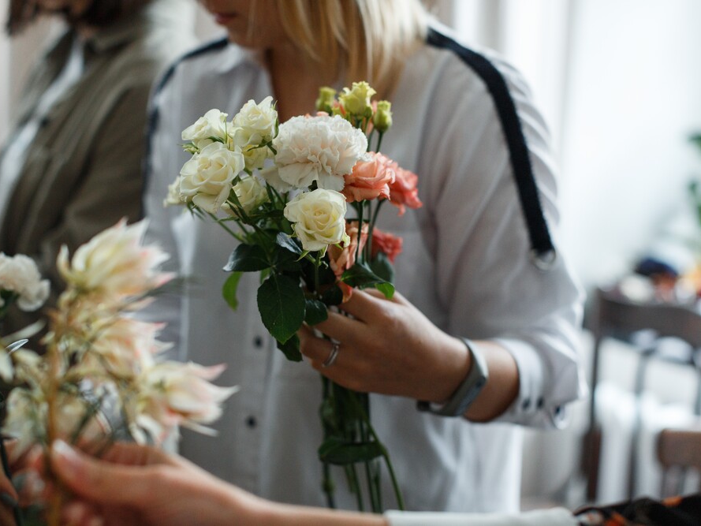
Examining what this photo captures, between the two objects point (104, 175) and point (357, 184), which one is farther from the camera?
point (104, 175)

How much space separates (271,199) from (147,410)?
17 centimetres

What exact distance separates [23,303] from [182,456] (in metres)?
0.46

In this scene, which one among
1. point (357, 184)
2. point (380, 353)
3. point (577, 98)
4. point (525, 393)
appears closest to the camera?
point (357, 184)

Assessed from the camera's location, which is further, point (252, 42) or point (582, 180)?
point (582, 180)

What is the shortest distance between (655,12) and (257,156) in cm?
200

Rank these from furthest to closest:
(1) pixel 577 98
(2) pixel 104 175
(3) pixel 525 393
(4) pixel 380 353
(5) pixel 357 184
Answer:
(1) pixel 577 98 > (2) pixel 104 175 > (3) pixel 525 393 > (4) pixel 380 353 > (5) pixel 357 184

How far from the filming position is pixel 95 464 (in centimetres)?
45

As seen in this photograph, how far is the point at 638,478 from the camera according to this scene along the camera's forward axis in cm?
201

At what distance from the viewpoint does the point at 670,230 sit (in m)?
2.28

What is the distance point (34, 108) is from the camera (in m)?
1.52

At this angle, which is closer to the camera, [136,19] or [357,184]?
[357,184]

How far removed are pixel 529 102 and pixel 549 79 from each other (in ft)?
4.09

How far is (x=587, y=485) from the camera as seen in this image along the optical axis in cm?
212

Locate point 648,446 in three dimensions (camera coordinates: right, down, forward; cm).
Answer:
(77, 48, 199)

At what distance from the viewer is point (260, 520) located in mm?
482

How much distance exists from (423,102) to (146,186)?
1.29 ft

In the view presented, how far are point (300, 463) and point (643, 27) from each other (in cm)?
181

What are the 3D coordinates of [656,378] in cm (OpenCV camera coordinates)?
(91, 34, 228)

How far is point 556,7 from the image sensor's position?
79.2 inches

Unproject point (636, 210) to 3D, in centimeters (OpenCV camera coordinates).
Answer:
(87, -16, 234)

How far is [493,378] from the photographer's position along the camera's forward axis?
0.78 m

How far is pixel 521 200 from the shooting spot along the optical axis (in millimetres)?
829
